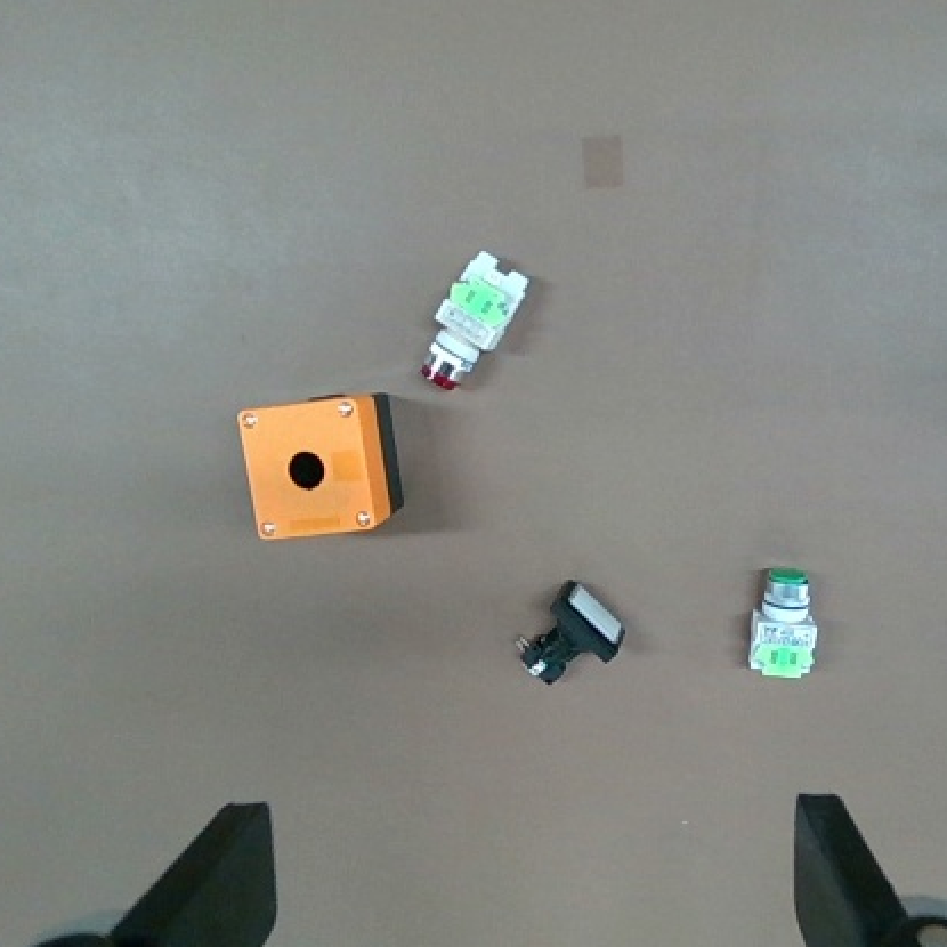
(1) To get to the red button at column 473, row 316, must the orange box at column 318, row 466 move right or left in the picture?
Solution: right
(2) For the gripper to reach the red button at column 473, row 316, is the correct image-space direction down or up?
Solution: up
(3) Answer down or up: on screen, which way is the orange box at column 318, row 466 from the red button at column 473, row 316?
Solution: down
